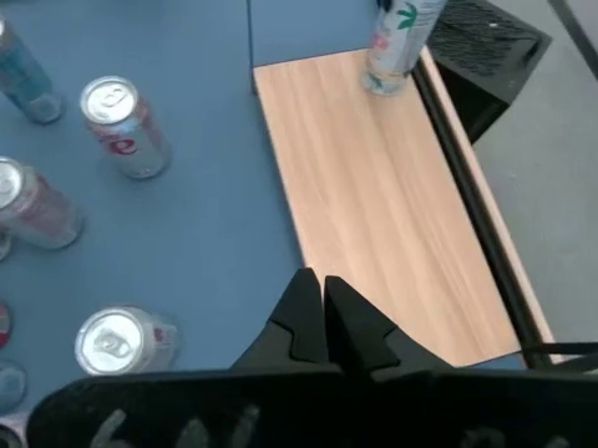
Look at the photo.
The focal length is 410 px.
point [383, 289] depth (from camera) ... 42.6 centimeters.
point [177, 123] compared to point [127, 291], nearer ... Point [127, 291].
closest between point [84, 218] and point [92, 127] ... Point [92, 127].
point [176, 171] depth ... 50.0 centimeters.
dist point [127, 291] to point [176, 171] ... 15.8 centimeters.
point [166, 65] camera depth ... 54.9 centimeters.
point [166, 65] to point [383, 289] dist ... 41.5 centimeters.
